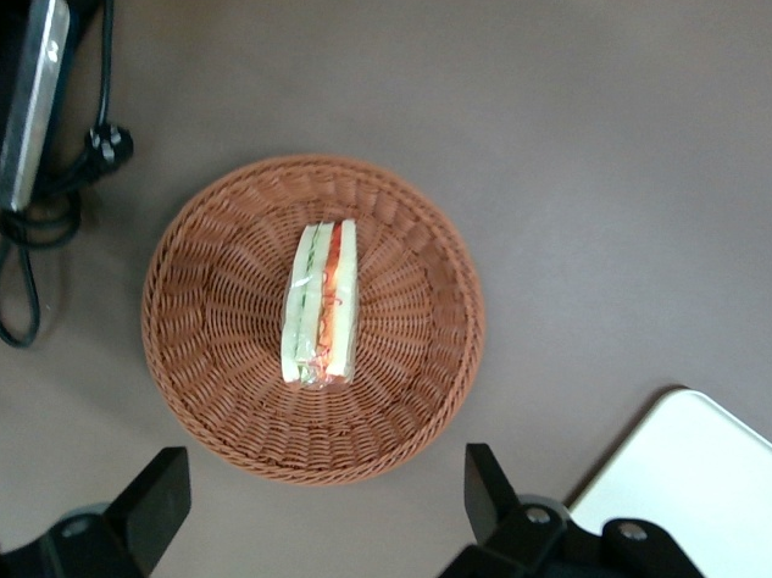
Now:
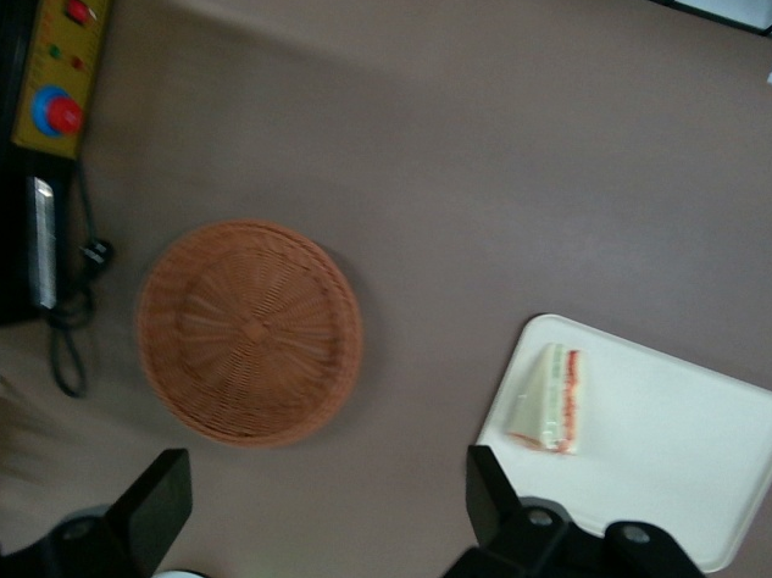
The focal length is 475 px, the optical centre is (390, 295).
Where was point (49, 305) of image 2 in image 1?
[17, 207]
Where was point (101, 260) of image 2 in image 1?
[112, 157]
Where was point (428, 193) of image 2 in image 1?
[599, 197]
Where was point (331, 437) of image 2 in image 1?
[373, 478]
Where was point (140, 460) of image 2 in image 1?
[95, 452]
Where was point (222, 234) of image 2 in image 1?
[319, 173]
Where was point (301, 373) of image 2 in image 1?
[364, 391]
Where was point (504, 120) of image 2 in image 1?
[724, 130]
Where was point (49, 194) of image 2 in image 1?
[63, 26]
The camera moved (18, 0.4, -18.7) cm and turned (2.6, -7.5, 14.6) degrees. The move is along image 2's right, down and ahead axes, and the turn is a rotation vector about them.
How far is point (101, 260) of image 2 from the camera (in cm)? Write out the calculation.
Match in image 1: (112, 157)
Lens distortion: small
With the camera's turn undone = (112, 157) rotated by (-2.6, 7.5, -14.6) degrees = (171, 249)
Shift in x = 171 - 101 = 70 px
Pixels from centre = 171 - 390 = -219 px
Depth = (focal length × move right - pixels from centre × move ahead) / shift = (475 × 18 - (-219) × (-18.7)) / 70 = (8550 - 4095.3) / 70 = 4454.7 / 70 = 63.6 cm
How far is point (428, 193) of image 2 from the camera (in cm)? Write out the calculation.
Match in image 1: (599, 197)
Lens distortion: small
With the camera's turn undone = (599, 197) rotated by (-2.6, 7.5, -14.6) degrees = (643, 153)
Shift in x = 643 - 428 = 215 px
Pixels from centre = 643 - 390 = 253 px
Depth = (focal length × move right - pixels from centre × move ahead) / shift = (475 × 18 - 253 × (-18.7)) / 215 = (8550 - (-4731.1)) / 215 = 13281.1 / 215 = 61.8 cm
